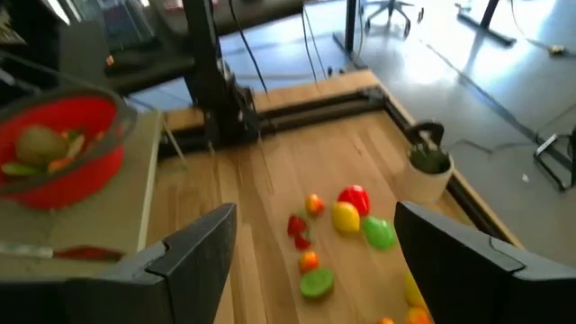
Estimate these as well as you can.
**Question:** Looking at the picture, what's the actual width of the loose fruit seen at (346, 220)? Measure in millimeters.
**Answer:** Around 45 mm.

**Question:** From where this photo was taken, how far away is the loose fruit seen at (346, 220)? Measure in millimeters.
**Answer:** Around 471 mm.

